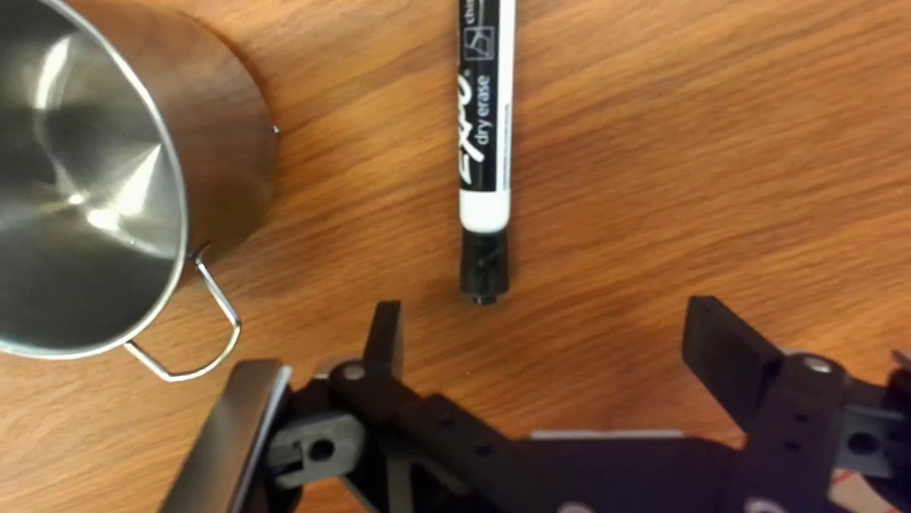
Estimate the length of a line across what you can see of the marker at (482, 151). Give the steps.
Actual span ~ 1.8 cm
Edge pixels: (457, 151), (511, 152)
Span in pixels = sqrt((511 - 457)**2 + (152 - 151)**2) = 54 px
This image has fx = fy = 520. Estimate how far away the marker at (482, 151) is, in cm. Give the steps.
Depth = focal length * actual span / span in pixels = 520 * 1.8 / 54 = 17.3 cm
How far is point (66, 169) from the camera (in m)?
0.197
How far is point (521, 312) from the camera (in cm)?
21.1
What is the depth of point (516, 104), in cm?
18.3
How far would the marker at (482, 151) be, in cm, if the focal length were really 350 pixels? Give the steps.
Depth = focal length * actual span / span in pixels = 350 * 1.8 / 54 = 11.7 cm
